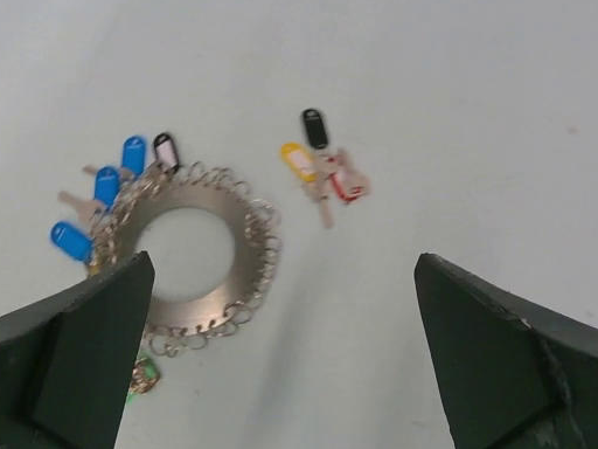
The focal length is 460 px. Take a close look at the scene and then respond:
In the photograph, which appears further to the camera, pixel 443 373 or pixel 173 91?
pixel 173 91

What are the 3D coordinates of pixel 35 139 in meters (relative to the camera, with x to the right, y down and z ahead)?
(-0.261, -0.084, 0.440)

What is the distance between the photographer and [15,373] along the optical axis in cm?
7.5

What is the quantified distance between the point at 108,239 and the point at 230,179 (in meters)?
0.12

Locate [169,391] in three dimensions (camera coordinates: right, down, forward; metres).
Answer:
(-0.098, 0.126, 0.345)

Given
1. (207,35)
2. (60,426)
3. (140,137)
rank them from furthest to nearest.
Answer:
(207,35)
(140,137)
(60,426)

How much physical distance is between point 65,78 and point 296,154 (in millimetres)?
265

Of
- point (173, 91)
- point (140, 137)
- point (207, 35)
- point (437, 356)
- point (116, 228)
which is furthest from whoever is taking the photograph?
point (207, 35)

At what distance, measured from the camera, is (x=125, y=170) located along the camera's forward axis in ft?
1.39

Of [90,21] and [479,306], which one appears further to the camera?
[90,21]

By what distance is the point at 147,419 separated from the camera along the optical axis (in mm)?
337

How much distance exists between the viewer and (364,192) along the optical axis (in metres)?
0.41

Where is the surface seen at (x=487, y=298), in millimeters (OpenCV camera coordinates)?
(42, 17, 104)

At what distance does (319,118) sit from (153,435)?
306 mm

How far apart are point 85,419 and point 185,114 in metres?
0.39

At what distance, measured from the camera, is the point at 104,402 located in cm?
11.1

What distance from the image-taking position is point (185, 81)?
46.9 centimetres

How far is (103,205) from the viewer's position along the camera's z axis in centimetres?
41.0

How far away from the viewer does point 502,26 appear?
0.49 m

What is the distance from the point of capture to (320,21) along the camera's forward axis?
1.644 ft

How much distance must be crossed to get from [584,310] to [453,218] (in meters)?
0.12

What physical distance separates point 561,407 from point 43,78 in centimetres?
54.0

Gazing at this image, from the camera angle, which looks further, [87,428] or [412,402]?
[412,402]
